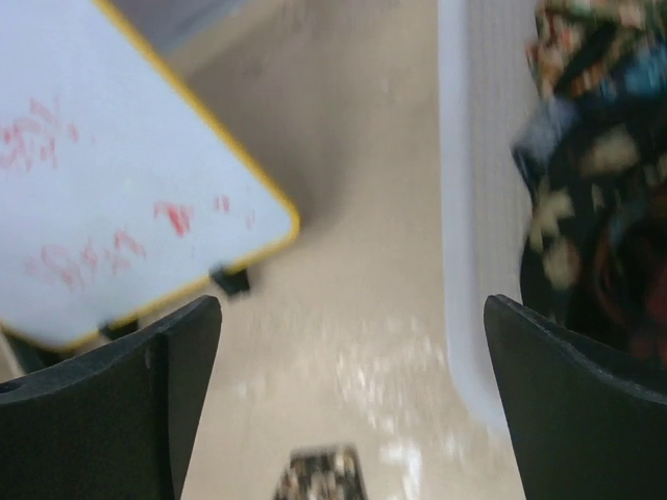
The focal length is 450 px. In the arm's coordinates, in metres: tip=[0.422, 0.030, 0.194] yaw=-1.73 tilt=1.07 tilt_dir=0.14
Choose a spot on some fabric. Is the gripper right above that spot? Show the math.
Fabric: pixel (652, 143)
Going straight down, the gripper lands at: (479, 303)
Gap right in the picture ≈ 0.100 m
Gap up in the picture ≈ 0.076 m
Picture right, in the arm's axes = (cos(yaw), sin(yaw)) = (cos(-1.73), sin(-1.73)) = (-0.159, -0.987)
Picture up, in the arm's axes = (-sin(yaw), cos(yaw)) = (0.987, -0.159)
Move = gap right × picture right + gap up × picture up = 0.100 × (-0.159, -0.987) + 0.076 × (0.987, -0.159) = (0.059, -0.111) m
New position = tip + move = (0.422, 0.030) + (0.059, -0.111) = (0.481, -0.081) m
Distance to move = √(0.059² + (-0.111)²) = 0.126 m
Lined up (within 0.02 m)? 0.126 ≥ 0.02, so no
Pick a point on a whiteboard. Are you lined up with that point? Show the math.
Whiteboard: pixel (89, 195)
Going straight down, the gripper lands at: (479, 303)
Gap right in the picture ≈ -0.258 m
Gap up in the picture ≈ 0.080 m
Picture right, in the arm's axes = (cos(yaw), sin(yaw)) = (cos(-1.73), sin(-1.73)) = (-0.159, -0.987)
Picture up, in the arm's axes = (-sin(yaw), cos(yaw)) = (0.987, -0.159)
Move = gap right × picture right + gap up × picture up = -0.258 × (-0.159, -0.987) + 0.080 × (0.987, -0.159) = (0.120, 0.242) m
New position = tip + move = (0.422, 0.030) + (0.120, 0.242) = (0.542, 0.272) m
Distance to move = √(0.120² + 0.242²) = 0.270 m
Lined up (within 0.02 m)? 0.270 ≥ 0.02, so no
